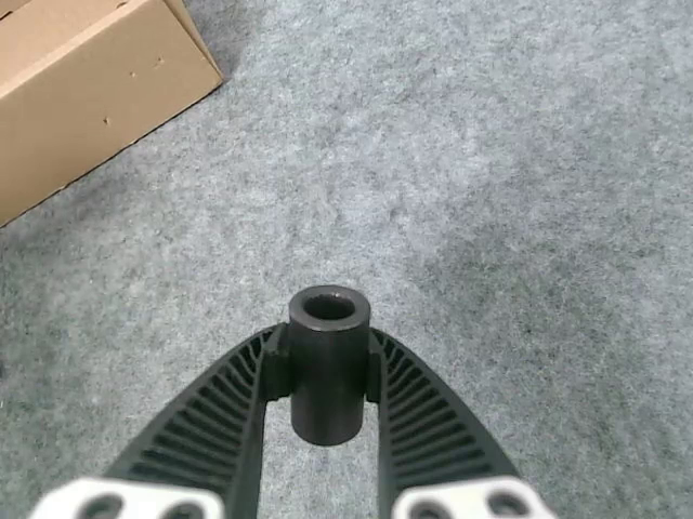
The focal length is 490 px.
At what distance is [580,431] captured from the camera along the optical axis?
0.189m

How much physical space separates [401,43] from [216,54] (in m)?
0.118

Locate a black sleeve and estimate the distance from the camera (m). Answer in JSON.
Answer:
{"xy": [325, 396], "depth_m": 0.121}

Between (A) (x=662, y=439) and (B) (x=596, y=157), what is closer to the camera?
(A) (x=662, y=439)

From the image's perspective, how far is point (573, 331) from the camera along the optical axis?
0.200 metres

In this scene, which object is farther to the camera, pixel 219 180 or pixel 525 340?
pixel 219 180

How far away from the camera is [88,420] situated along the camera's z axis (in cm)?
24.9

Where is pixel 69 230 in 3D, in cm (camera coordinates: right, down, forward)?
(-17.0, -1.7, 29.1)

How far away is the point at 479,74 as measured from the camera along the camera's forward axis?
249 mm

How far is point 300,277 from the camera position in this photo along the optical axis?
240mm

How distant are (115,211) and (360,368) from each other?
0.735 feet

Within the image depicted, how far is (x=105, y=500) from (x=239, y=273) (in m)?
0.181

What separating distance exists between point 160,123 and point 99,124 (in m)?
0.033

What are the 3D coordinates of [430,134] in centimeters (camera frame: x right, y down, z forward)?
(3.7, -6.3, 24.6)

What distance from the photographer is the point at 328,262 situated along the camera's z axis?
0.239 m

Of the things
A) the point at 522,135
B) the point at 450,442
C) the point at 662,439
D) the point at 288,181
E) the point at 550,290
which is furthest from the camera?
the point at 288,181

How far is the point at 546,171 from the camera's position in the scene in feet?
0.736

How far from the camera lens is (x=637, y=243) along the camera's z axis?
204 millimetres
